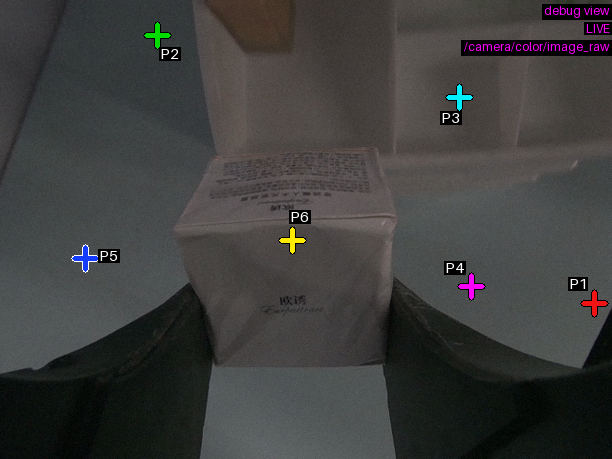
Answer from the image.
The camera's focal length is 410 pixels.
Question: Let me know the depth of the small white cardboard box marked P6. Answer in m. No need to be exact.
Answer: Depth: 0.10 m.

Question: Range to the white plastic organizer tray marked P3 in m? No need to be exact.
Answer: Roughly 0.24 m.

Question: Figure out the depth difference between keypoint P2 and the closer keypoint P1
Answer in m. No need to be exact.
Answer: Around 0.06 m, I think.

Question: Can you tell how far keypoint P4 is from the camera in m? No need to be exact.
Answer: 0.44 m or so.

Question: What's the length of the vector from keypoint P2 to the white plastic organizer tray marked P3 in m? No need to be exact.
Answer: roughly 0.39 m

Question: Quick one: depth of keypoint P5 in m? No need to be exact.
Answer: 0.50 m or so.

